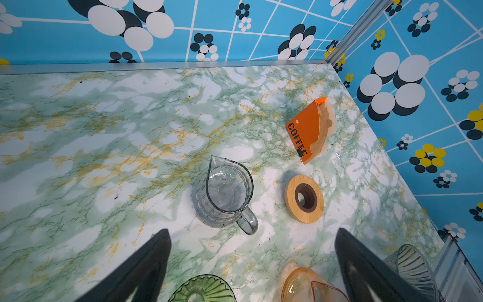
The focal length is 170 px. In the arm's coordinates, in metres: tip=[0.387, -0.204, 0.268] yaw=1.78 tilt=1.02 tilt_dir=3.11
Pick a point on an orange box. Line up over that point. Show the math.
Orange box: at (311, 127)
Spot straight below the gripper: (198, 240)
Gap right in the image ≈ 0.226 m
Gap up in the image ≈ 0.223 m
Image right, in the arm's axes = (cos(yaw), sin(yaw)) = (cos(1.78), sin(1.78)) = (-0.208, 0.978)
Image up, in the arm's axes = (-sin(yaw), cos(yaw)) = (-0.978, -0.208)
Move = gap right × image right + gap up × image up = 0.226 × (-0.208, 0.978) + 0.223 × (-0.978, -0.208) = (-0.265, 0.175) m
Goal = tip + move = (0.387, -0.204) + (-0.265, 0.175) = (0.122, -0.029) m
Length of the move = √((-0.265)² + 0.175²) = 0.318 m
Lined up already (within 0.02 m)? 0.318 ≥ 0.02, so no
